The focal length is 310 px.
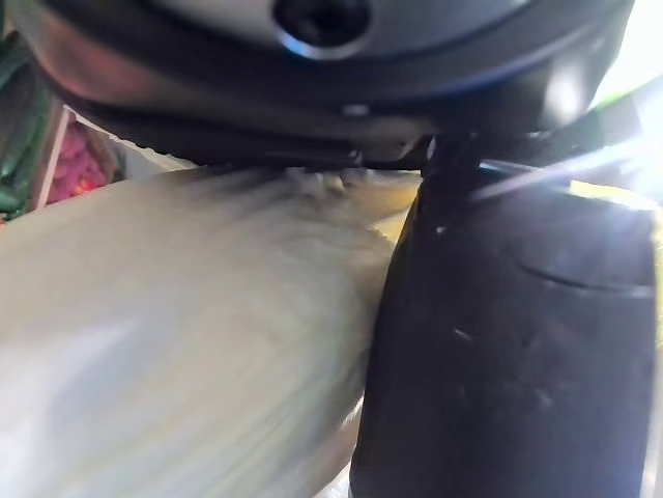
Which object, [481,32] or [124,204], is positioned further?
[124,204]

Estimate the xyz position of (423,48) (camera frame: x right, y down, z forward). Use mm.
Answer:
(12, -34, 48)

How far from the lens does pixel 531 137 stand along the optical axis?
2.29 inches

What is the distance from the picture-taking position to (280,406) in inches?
2.77

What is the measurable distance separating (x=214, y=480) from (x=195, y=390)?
0.068 feet

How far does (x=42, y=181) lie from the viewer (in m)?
0.655

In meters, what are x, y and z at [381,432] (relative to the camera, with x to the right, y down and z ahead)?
(0.007, 0.033, 0.062)

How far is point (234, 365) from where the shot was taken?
7.0 centimetres

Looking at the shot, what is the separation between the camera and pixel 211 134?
2.68 inches

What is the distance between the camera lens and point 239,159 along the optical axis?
0.268 ft

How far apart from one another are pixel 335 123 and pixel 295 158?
0.020m

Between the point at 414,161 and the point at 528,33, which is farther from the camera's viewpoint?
the point at 414,161

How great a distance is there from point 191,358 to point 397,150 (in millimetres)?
63

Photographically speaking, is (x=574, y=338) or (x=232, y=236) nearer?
(x=574, y=338)

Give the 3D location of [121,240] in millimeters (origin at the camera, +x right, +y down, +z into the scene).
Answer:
(-47, -5, 64)

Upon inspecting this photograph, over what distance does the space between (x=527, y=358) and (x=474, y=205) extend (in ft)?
0.095

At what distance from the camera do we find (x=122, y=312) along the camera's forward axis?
0.059 meters

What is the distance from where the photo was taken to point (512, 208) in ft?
0.179

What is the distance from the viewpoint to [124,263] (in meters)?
0.062
